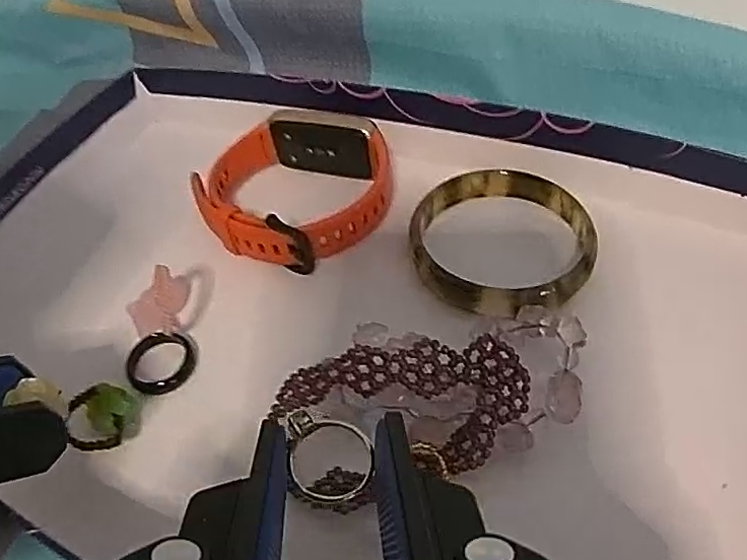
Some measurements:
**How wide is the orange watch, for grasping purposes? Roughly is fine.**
67 mm.

